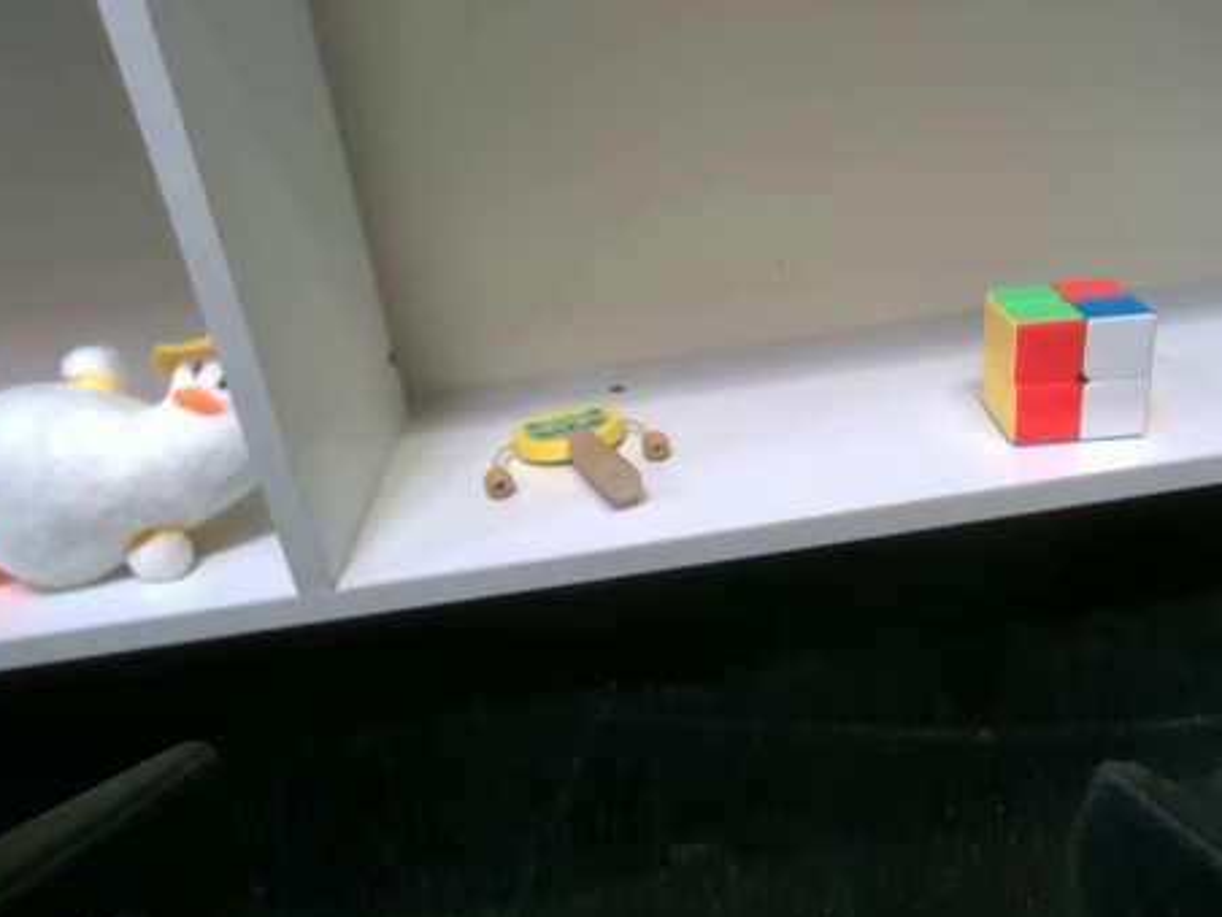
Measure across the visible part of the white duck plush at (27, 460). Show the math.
True size ~ 7.2 cm
Opposite edges: (17, 389), (46, 587)
Size in pixels = sqrt((46 - 17)**2 + (587 - 389)**2) = 200 px
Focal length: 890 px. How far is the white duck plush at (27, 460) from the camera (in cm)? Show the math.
Depth = focal length * true size / size in pixels = 890 * 7.2 / 200 = 32.0 cm
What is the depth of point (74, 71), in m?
0.374
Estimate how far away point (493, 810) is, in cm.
32.6
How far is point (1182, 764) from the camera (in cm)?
30.3
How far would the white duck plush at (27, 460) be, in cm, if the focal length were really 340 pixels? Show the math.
Depth = focal length * true size / size in pixels = 340 * 7.2 / 200 = 12.2 cm
